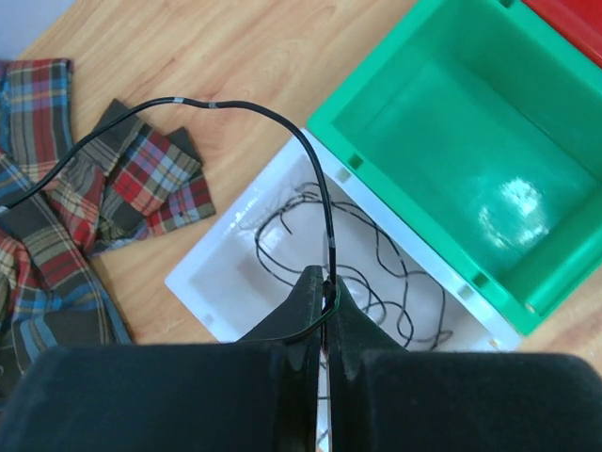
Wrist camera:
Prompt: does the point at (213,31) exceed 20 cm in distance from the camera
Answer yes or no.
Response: Yes.

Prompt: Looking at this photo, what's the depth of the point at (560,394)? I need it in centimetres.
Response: 3.1 cm.

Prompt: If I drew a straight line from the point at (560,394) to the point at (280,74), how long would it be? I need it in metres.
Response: 0.305 m.

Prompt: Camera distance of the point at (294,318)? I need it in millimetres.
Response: 97 mm.

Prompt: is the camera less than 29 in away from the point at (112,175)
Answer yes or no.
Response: Yes.

